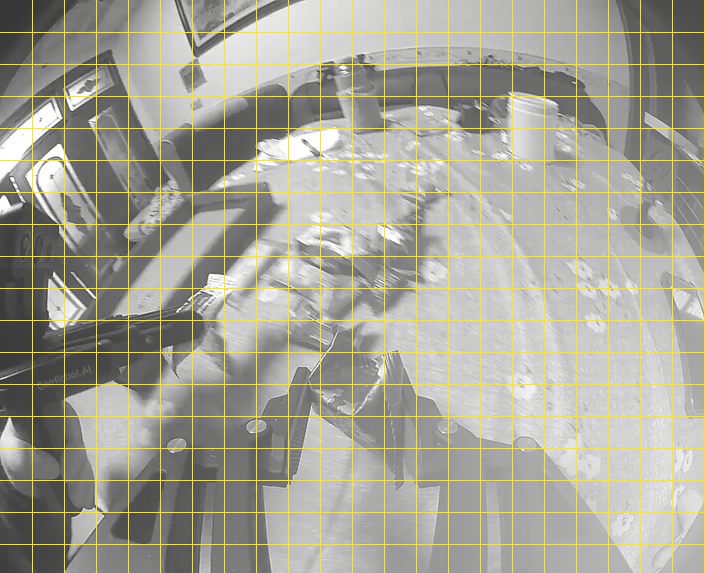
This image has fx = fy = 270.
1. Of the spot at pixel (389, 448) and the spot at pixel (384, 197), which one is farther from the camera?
Given the spot at pixel (384, 197) and the spot at pixel (389, 448), the farther one from the lens is the spot at pixel (384, 197).
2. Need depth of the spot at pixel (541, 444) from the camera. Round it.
The camera sees the spot at pixel (541, 444) at a depth of 11 cm.
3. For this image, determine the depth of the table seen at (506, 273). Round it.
From the viewpoint of this photo, the table seen at (506, 273) is 19 cm away.
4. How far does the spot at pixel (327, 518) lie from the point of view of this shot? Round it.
The distance between the lens and the spot at pixel (327, 518) is 12 cm.
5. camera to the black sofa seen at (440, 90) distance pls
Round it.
The picture puts the black sofa seen at (440, 90) at a depth of 96 cm.
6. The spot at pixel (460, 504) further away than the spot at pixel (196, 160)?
No
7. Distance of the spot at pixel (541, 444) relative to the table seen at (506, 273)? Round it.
The spot at pixel (541, 444) lies at a distance from the table seen at (506, 273) of about 13 cm.
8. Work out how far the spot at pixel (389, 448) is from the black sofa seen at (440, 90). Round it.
The vector from the spot at pixel (389, 448) to the black sofa seen at (440, 90) has a length of 147 cm.
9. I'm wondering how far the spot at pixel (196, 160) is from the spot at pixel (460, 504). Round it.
As the crow flies, the spot at pixel (460, 504) to the spot at pixel (196, 160) is 152 cm.
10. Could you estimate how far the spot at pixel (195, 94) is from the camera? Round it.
The camera is separated from the spot at pixel (195, 94) by 158 cm.
